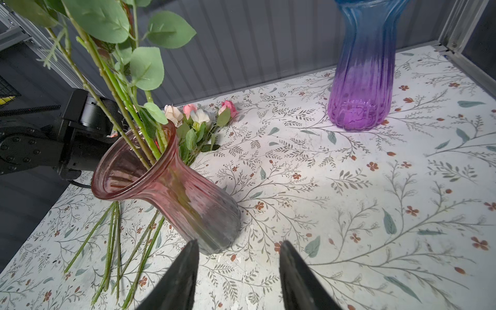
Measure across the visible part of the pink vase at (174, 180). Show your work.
True size ≈ 21.1 cm
Endpoints: (110, 147), (240, 215)
Size in the image = √((240 - 110)² + (215 - 147)²) = 147 px
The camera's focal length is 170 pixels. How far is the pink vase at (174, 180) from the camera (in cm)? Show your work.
Depth = focal length · true size / size in the image = 170 · 21.1 / 147 = 24.4 cm
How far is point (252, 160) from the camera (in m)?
0.40
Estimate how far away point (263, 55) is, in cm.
55.1
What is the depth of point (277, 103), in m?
0.50
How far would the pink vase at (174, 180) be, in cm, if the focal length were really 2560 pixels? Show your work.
Depth = focal length · true size / size in the image = 2560 · 21.1 / 147 = 367.5 cm
